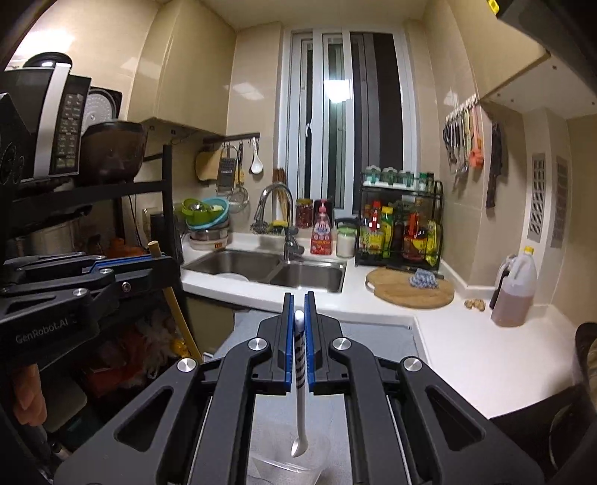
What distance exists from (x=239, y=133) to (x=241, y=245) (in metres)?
0.65

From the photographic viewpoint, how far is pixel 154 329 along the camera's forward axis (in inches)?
30.09

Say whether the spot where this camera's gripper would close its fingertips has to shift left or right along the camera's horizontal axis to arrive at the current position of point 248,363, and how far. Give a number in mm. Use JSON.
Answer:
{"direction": "left", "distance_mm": 18}

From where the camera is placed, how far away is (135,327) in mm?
658

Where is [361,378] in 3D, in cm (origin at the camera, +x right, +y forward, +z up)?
(2.0, 6.1, -4.2)

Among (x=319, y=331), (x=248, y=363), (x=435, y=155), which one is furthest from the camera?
(x=435, y=155)

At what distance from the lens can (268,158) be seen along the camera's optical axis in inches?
46.41

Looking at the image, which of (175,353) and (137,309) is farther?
(175,353)

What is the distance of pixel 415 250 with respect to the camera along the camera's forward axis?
932 mm

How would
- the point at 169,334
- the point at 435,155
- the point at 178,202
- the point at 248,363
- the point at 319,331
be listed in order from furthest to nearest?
the point at 178,202
the point at 435,155
the point at 169,334
the point at 319,331
the point at 248,363

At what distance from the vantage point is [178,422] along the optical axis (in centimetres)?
4.2

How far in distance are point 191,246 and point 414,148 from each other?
4.320 ft

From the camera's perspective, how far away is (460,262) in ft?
2.31

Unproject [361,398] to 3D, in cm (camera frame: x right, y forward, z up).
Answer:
(1.8, 5.3, -4.4)

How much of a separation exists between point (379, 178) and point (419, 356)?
75.2cm

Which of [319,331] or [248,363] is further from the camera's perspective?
[319,331]

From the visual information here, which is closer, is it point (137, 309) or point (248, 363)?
point (248, 363)

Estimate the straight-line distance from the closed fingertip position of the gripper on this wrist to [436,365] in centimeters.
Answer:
45.2

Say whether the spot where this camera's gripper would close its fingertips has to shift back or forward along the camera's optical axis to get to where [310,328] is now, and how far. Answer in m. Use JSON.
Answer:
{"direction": "back", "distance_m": 0.035}

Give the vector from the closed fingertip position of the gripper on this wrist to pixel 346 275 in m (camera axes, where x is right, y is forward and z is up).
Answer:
(0.190, 0.772, -0.087)

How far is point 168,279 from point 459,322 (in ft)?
2.35

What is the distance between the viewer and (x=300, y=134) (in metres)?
1.22

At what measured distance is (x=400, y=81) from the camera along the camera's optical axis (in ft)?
3.10

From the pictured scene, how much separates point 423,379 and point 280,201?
1.24 metres

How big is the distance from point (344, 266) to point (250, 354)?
3.249 feet

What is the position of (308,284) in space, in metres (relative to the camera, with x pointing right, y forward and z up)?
(0.046, 1.035, -0.185)

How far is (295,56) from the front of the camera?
1087 millimetres
